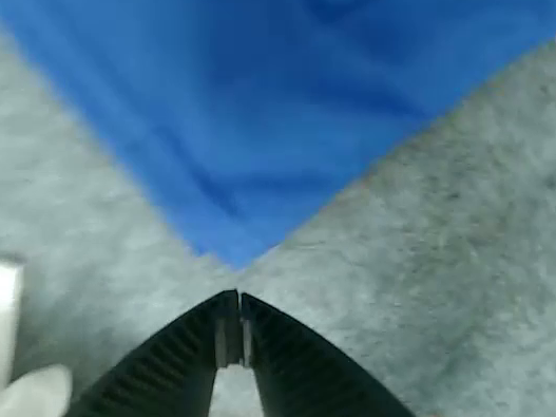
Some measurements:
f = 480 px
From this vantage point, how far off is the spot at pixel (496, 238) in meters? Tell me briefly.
Close to 0.196 meters.
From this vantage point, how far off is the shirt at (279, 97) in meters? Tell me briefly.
Close to 0.176 meters.
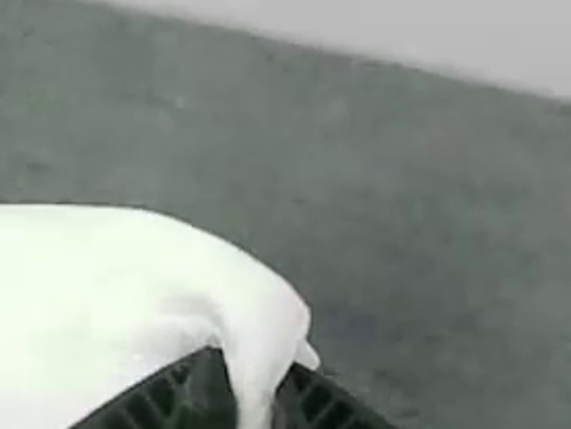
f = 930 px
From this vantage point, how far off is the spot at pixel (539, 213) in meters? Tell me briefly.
Close to 0.469 meters.
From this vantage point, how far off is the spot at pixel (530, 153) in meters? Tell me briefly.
Close to 0.485 meters.
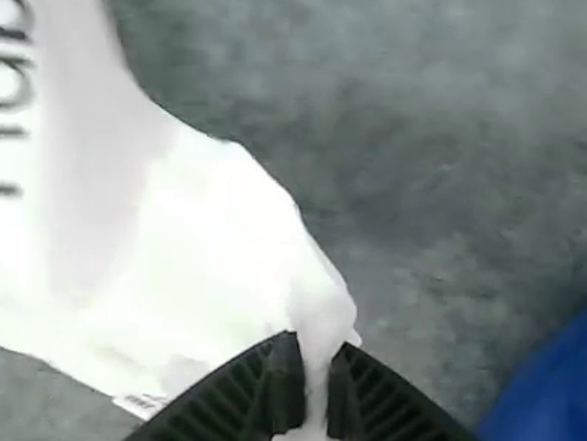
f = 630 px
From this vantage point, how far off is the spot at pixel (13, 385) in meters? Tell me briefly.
Close to 0.214 meters.
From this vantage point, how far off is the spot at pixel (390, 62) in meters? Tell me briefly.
Close to 0.204 meters.
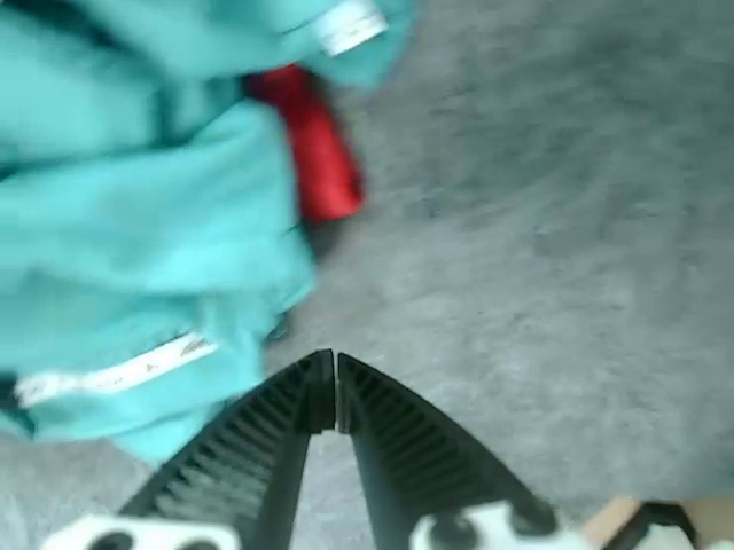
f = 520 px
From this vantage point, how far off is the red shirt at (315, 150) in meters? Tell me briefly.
Close to 0.167 meters.
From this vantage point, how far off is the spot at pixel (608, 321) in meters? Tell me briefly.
Close to 0.178 meters.
